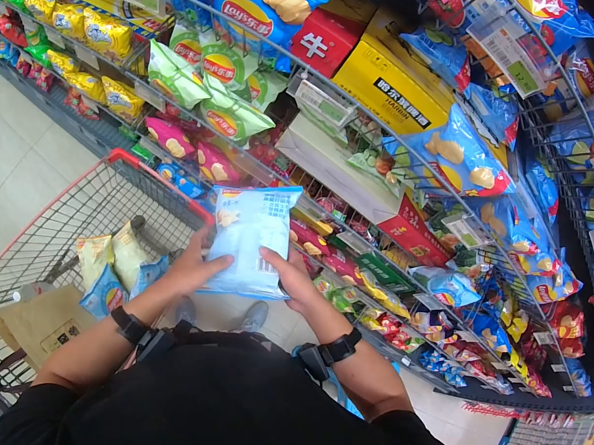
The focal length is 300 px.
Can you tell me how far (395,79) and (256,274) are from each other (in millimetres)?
392

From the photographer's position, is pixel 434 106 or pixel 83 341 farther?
pixel 434 106

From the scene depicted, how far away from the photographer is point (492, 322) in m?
0.765

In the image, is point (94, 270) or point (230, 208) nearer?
point (230, 208)

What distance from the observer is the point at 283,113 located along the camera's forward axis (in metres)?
0.875

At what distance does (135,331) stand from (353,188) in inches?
23.62

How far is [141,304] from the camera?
1.210 feet

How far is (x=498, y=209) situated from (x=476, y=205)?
2.52 inches

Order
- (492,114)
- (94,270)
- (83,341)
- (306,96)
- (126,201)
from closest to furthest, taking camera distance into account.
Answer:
(83,341), (306,96), (492,114), (94,270), (126,201)

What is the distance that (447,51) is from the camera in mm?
428

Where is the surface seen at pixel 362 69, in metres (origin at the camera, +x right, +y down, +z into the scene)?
(0.122, -0.251, 0.451)

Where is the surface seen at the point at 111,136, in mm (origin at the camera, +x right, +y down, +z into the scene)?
(-816, -388, 1106)

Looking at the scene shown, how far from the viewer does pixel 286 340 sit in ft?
4.613

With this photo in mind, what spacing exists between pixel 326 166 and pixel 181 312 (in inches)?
36.15

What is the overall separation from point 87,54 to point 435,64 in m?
0.812

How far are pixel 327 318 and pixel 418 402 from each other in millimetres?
1594

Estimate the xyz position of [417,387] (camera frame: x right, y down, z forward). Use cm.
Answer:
(75.3, 94.9, 145.5)

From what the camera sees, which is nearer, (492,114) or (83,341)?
(83,341)

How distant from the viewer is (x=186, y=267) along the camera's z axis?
418 mm

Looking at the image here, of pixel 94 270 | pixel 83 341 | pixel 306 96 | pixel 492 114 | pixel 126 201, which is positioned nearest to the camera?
pixel 83 341

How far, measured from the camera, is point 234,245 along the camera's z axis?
482 mm

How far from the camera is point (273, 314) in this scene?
1.397 metres

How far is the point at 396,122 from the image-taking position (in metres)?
0.507
